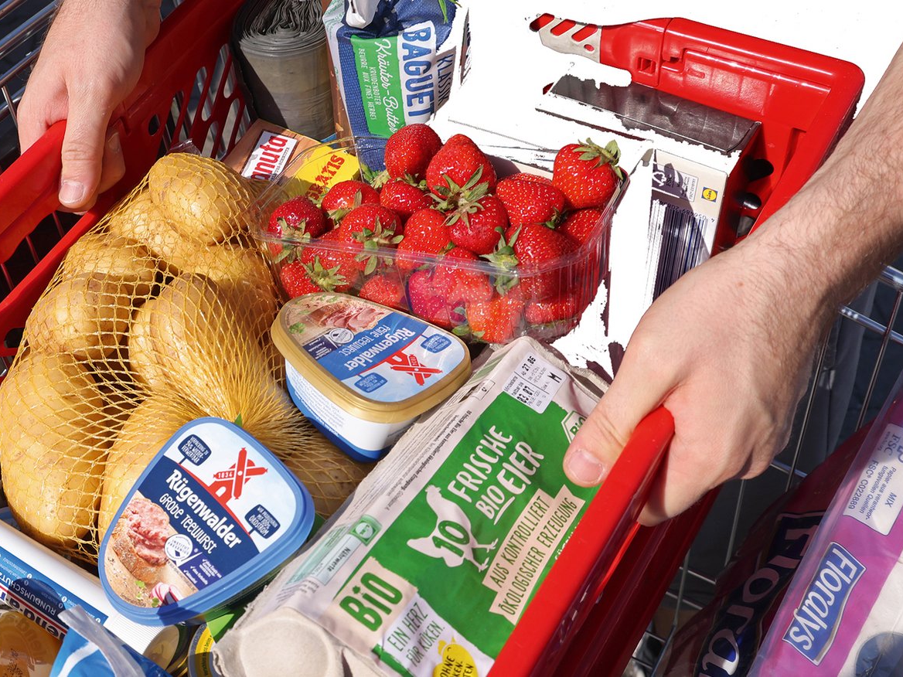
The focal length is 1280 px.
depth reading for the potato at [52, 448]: 23.1 inches
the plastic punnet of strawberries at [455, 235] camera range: 24.9 inches
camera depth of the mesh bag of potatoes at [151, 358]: 24.8 inches
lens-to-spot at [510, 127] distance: 26.7 inches
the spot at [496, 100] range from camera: 27.0 inches
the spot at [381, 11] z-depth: 28.6 inches
